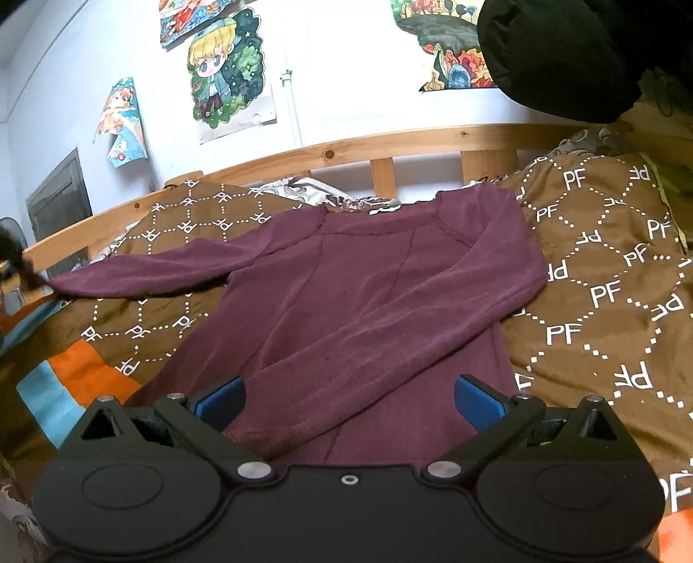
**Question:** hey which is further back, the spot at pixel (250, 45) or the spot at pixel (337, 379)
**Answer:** The spot at pixel (250, 45) is the more distant one.

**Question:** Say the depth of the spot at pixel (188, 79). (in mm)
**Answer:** 658 millimeters.

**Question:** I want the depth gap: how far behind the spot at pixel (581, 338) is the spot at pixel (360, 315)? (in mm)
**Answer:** Around 127 millimeters, I think.

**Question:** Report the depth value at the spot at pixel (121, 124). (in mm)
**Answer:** Depth: 638 millimeters.

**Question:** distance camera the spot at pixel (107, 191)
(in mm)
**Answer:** It's about 913 millimeters away.

